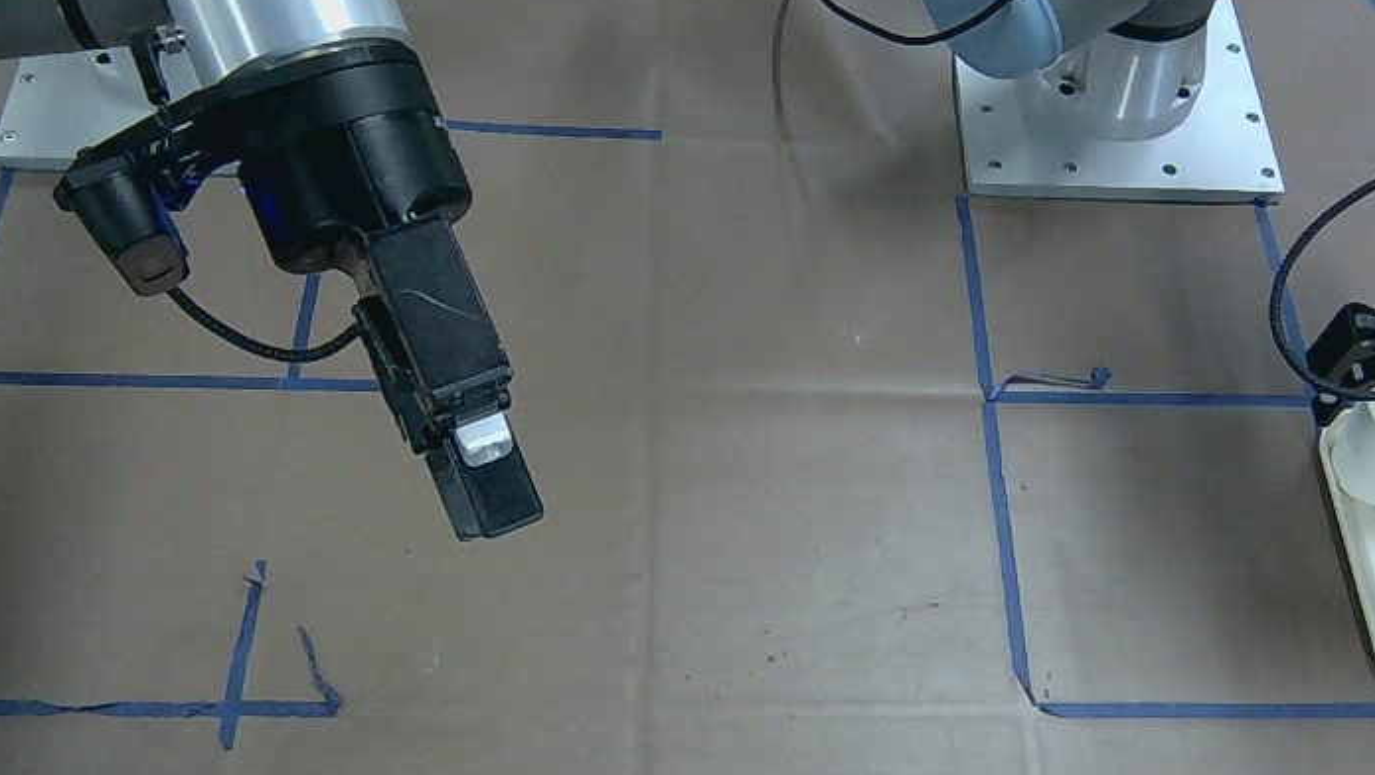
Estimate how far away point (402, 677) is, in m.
0.861
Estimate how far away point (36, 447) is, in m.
0.927
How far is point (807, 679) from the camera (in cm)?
86.9
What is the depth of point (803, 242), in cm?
104.3
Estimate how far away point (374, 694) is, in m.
0.853
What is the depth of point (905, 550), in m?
0.919
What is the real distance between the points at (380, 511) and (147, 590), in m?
0.152
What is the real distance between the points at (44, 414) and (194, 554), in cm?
16.0
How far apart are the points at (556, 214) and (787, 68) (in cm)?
23.8
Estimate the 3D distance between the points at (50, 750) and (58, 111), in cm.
51.8
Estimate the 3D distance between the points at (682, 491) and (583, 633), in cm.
12.5
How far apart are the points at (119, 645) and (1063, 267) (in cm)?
71.1
